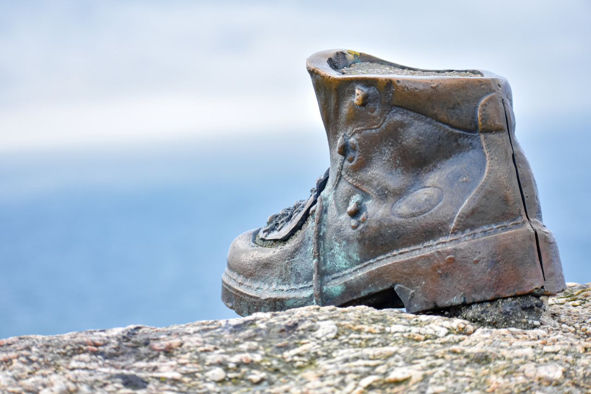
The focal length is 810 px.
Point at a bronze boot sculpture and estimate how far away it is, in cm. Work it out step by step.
Location: (403, 199)
Endpoints: (224, 277), (519, 149)
Size in pixels = √((519 - 224)² + (277 - 149)²) = 322 px
True size ≈ 26.9 cm
Distance = focal length · true size / size in pixels = 810 · 26.9 / 322 = 67.7 cm
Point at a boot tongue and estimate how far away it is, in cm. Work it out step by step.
Location: (292, 215)
Endpoints: (265, 240), (329, 168)
Size in pixels = √((329 - 265)² + (240 - 168)²) = 96 px
True size ≈ 9.3 cm
Distance = focal length · true size / size in pixels = 810 · 9.3 / 96 = 78.5 cm
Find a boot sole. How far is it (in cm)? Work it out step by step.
Location: (415, 275)
Endpoints: (224, 301), (536, 259)
Size in pixels = √((536 - 224)² + (301 - 259)²) = 315 px
True size ≈ 25.5 cm
Distance = focal length · true size / size in pixels = 810 · 25.5 / 315 = 65.6 cm
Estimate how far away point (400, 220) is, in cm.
67.3
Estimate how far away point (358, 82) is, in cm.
67.9
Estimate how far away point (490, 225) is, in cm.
64.0
